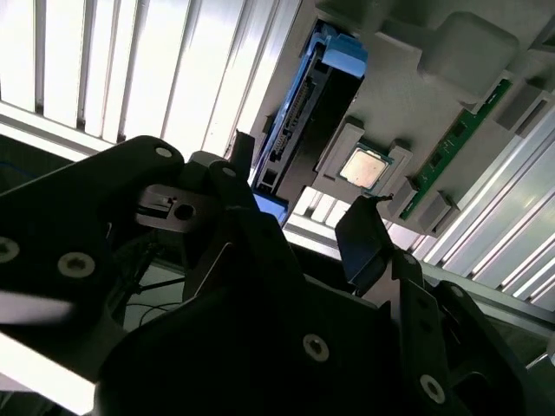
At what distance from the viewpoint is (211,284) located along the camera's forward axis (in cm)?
9.7

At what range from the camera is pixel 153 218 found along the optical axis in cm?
10.0

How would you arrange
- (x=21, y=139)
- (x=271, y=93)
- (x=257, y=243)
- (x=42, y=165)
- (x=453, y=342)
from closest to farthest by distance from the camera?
(x=257, y=243)
(x=453, y=342)
(x=271, y=93)
(x=21, y=139)
(x=42, y=165)

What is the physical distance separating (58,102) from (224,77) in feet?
0.525

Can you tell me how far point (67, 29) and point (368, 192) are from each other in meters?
0.292

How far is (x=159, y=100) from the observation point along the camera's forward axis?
305mm

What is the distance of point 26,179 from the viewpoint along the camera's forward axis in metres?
1.377

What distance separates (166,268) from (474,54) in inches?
53.81

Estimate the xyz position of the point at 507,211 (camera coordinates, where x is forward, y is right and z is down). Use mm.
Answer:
(329, 224, 6)

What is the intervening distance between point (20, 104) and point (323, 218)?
312 millimetres

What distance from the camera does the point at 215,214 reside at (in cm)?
10.7

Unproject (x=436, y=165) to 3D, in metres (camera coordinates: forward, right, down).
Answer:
(0.286, 0.134, -0.034)

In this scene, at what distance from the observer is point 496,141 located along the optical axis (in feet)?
0.947

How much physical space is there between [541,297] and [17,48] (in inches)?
22.78

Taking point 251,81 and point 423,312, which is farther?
point 251,81

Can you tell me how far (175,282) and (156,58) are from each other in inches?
41.72

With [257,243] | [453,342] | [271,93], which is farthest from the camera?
[271,93]

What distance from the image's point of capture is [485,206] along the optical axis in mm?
328

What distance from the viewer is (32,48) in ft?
0.952

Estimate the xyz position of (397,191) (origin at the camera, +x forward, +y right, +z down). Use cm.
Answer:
(31.6, 11.2, -1.3)

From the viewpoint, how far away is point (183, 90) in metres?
0.298

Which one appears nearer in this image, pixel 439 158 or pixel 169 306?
pixel 439 158
